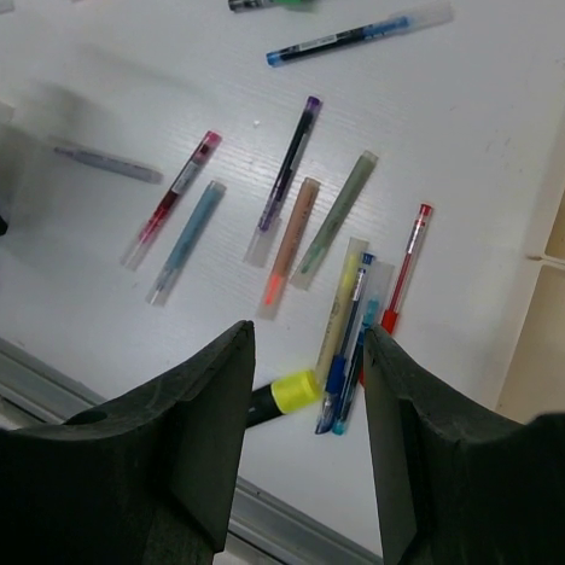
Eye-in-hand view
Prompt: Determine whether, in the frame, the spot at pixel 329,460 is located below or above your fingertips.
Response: below

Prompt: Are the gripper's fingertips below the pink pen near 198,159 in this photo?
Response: yes

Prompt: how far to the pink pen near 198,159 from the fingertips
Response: about 284 mm

